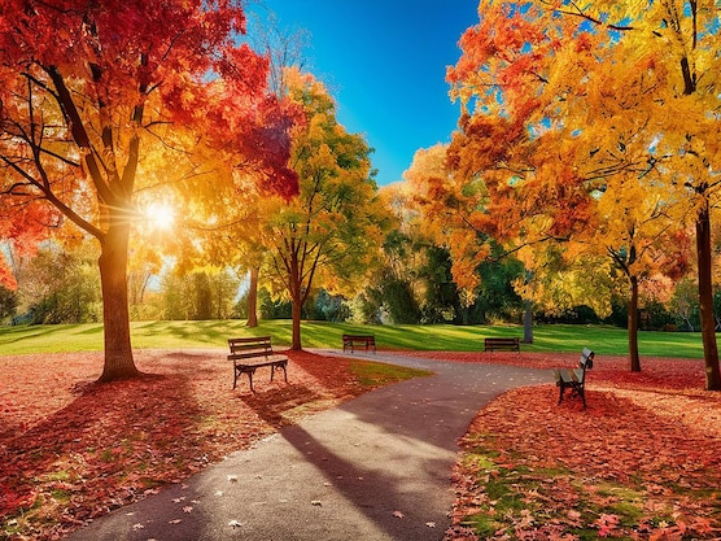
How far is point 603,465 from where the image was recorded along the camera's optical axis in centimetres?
607

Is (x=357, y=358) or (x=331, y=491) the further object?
(x=357, y=358)

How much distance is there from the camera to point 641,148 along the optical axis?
9.59m

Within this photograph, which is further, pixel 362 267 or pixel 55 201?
pixel 362 267

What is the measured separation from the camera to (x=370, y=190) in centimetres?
1905

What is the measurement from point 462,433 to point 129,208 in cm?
995

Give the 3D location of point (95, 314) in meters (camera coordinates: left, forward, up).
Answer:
(25.61, 43.03, -4.26)

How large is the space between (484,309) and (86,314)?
39.6 m

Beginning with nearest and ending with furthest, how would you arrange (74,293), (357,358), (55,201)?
(55,201)
(357,358)
(74,293)

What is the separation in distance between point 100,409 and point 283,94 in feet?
68.0

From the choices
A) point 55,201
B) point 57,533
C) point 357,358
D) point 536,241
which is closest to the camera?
point 57,533

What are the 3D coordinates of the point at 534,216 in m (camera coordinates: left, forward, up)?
(-4.95, 13.02, 1.55)

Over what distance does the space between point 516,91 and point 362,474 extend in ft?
34.1

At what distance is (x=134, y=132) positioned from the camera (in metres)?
10.9

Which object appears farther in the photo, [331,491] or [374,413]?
[374,413]

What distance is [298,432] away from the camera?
24.3 ft

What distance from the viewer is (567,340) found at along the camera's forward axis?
1346 inches

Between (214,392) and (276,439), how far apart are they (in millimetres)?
4261

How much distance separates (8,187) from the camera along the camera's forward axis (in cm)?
1116

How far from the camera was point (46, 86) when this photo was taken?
33.7 feet

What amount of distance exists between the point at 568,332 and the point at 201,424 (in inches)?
1525

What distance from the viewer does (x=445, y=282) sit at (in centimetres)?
4417

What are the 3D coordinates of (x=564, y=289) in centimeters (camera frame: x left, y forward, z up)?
(-858, 1928, -82)
